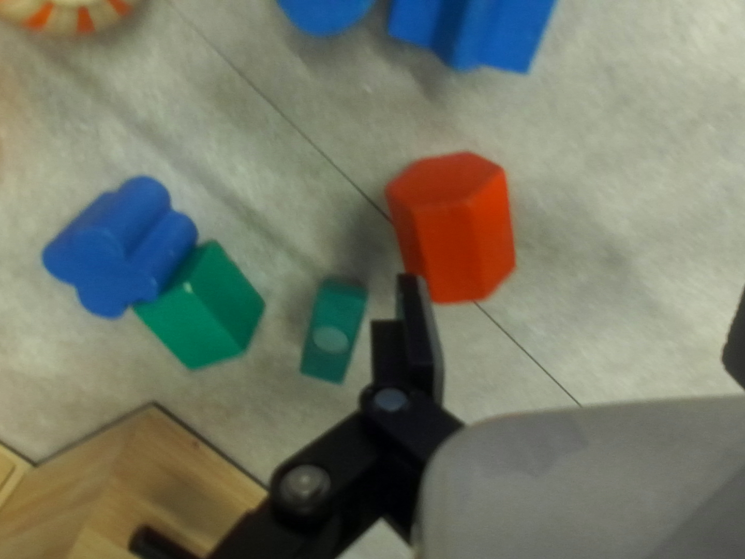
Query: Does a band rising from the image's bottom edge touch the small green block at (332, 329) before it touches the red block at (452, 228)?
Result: Yes
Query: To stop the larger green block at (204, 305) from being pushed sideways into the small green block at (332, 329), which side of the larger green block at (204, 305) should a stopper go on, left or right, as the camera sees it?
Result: Right
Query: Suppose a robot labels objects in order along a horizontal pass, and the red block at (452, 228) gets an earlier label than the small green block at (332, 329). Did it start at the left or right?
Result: Right
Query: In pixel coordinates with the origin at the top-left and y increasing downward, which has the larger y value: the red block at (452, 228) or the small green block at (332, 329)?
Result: The small green block
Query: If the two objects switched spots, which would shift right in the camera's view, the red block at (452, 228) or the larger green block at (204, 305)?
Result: The larger green block
